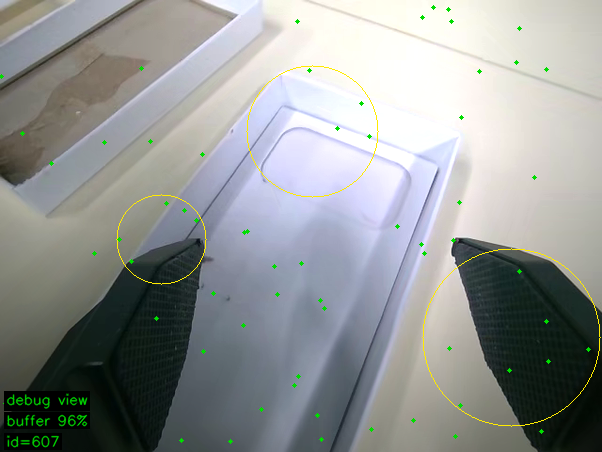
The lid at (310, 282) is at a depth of 0.170 m.
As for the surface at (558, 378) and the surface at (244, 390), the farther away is the surface at (244, 390).
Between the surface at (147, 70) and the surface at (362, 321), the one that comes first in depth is the surface at (362, 321).
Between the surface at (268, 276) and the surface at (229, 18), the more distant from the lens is the surface at (229, 18).
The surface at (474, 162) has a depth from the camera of 0.212 m.
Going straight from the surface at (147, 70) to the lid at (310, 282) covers 0.181 m.
